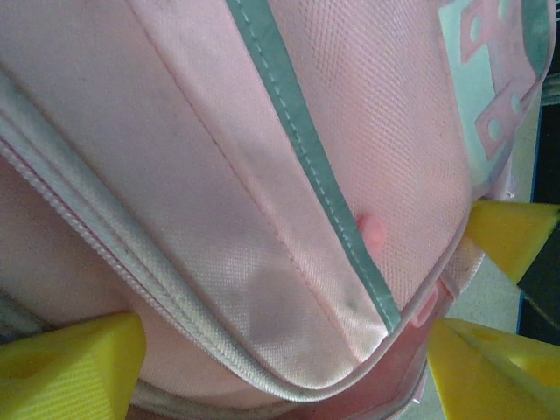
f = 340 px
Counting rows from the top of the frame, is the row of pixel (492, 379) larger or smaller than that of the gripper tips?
Larger.
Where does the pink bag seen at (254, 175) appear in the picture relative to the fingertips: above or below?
Above.
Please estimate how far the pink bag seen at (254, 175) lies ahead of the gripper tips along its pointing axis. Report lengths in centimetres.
1.7cm.
